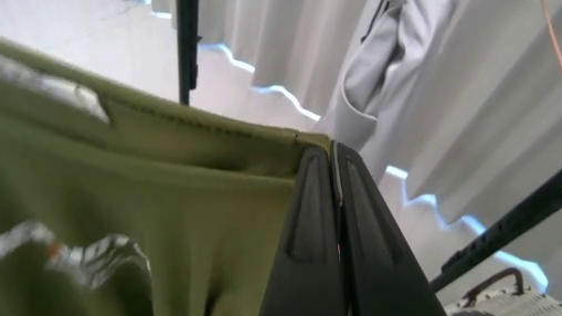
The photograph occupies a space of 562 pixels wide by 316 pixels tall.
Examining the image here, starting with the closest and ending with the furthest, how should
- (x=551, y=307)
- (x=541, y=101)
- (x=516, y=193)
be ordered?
(x=551, y=307) → (x=541, y=101) → (x=516, y=193)

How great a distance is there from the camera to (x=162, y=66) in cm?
159.8

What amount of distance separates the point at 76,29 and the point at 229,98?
30.49 inches

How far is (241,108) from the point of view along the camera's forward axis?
1.527 m

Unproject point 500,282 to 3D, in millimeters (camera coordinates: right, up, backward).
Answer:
(440, -249, -685)

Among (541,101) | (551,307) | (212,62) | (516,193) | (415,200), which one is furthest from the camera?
(212,62)

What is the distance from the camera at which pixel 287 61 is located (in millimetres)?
1530

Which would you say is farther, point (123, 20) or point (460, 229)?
point (123, 20)

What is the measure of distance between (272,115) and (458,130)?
738 millimetres

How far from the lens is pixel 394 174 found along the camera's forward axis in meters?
1.431

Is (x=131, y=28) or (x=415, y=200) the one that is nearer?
(x=415, y=200)

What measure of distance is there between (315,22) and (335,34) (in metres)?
0.095

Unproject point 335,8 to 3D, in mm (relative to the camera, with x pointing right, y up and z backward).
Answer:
(189, 521, -1237)

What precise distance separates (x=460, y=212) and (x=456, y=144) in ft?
0.914

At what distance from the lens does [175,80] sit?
1557 millimetres

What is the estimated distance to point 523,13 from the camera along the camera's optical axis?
2.889 ft

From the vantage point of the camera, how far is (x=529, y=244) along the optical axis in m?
1.205

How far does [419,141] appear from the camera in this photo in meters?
1.295

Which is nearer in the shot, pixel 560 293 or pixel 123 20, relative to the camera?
pixel 560 293

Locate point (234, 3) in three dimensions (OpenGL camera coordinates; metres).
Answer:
(-0.196, 0.660, -1.544)

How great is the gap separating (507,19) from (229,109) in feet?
3.337

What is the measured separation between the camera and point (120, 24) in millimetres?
1736

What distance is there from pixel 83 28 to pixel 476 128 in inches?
66.61
